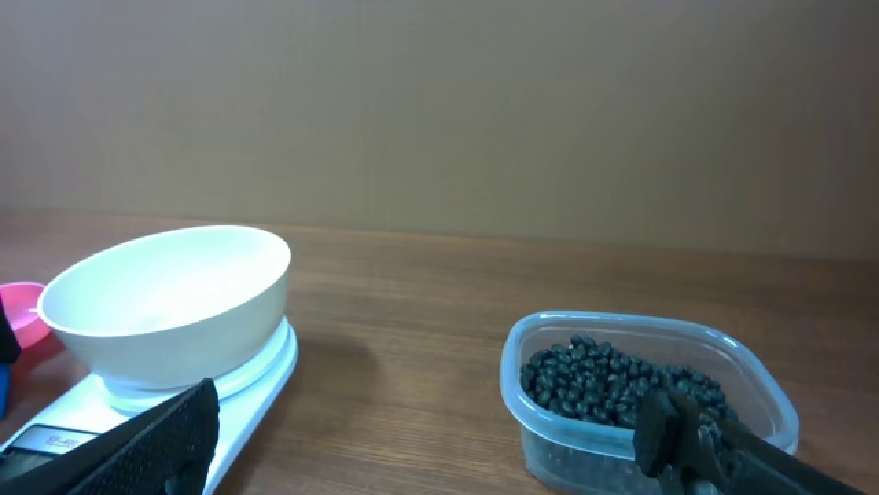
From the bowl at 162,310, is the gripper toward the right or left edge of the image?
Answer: right
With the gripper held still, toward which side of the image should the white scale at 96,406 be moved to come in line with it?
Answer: right
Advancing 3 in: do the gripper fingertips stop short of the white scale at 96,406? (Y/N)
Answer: Y
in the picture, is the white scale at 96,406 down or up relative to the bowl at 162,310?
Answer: down
